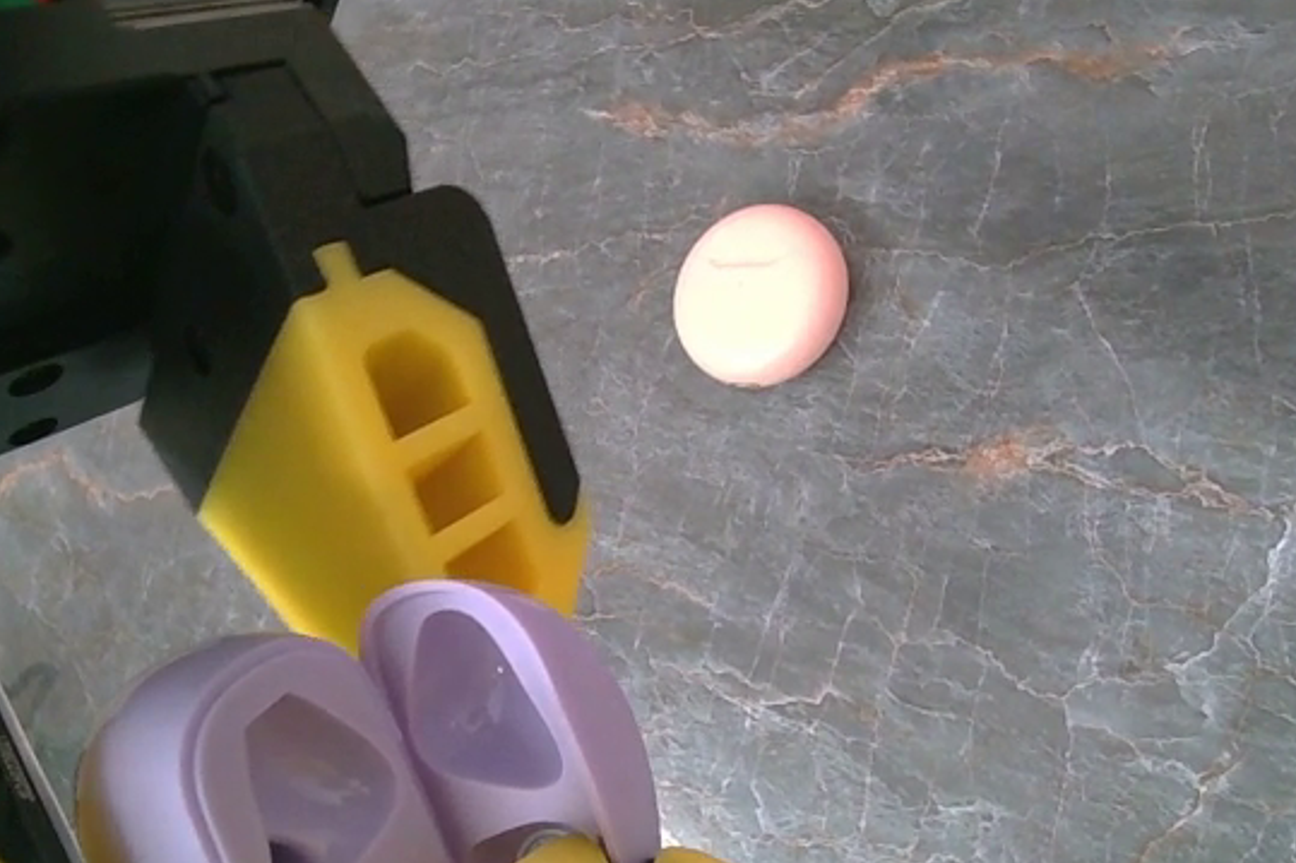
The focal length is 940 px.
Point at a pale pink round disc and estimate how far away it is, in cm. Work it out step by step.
Pixel: (761, 299)
Opposite edges: (696, 362), (827, 231)
Span in the image = sqrt((827 - 696)^2 + (362 - 231)^2) = 185 px
Actual span: about 4.8 cm
Distance from the camera = focal length * actual span / span in the image = 940 * 4.8 / 185 = 24.4 cm
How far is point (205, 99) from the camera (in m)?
0.083
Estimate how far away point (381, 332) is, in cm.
9.1
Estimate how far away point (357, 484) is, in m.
0.092
